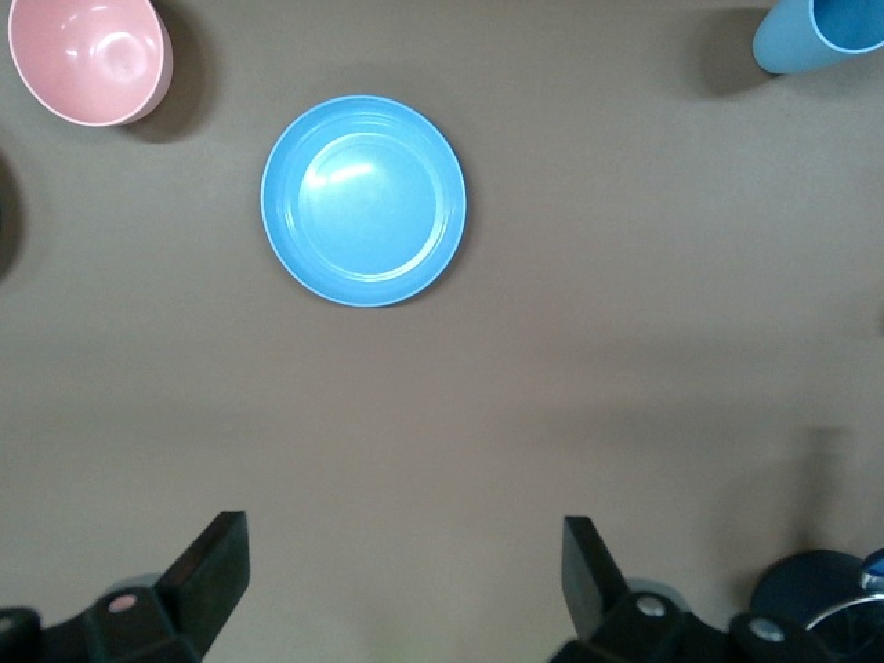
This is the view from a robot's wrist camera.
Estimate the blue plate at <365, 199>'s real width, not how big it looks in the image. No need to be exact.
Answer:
approximately 201mm
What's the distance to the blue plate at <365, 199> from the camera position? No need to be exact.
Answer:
approximately 527mm
